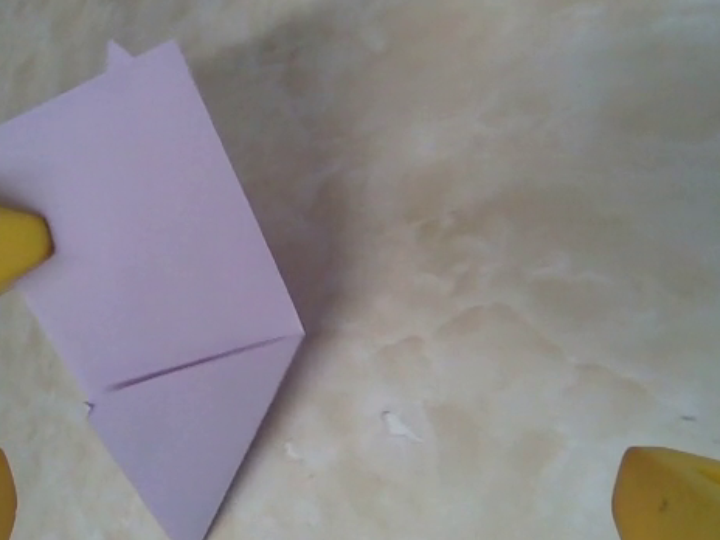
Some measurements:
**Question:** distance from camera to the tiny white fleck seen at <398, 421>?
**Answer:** approx. 21.0 cm

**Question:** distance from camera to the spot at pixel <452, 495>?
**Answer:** approx. 19.3 cm

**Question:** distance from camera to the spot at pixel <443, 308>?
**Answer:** approx. 20.5 cm

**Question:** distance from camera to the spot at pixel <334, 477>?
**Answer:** approx. 22.4 cm

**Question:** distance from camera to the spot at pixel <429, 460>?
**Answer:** approx. 20.0 cm

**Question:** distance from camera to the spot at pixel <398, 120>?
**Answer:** approx. 22.9 cm

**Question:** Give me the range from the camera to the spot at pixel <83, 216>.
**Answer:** approx. 20.5 cm

